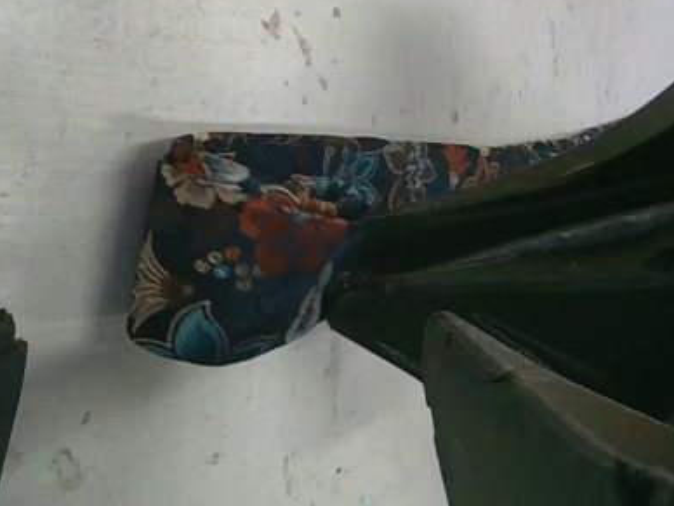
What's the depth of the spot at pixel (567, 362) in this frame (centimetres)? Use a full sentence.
The camera sees the spot at pixel (567, 362) at a depth of 19.2 cm.

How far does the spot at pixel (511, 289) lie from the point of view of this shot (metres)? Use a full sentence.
The camera sees the spot at pixel (511, 289) at a depth of 0.187 m.

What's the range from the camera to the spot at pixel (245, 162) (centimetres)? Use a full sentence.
Measured from the camera, the spot at pixel (245, 162) is 17.4 cm away.

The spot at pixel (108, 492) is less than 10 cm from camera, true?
No

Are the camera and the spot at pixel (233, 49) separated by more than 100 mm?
Yes

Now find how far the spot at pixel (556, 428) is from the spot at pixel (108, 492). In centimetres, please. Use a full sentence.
The distance of the spot at pixel (108, 492) from the spot at pixel (556, 428) is about 12.4 cm.

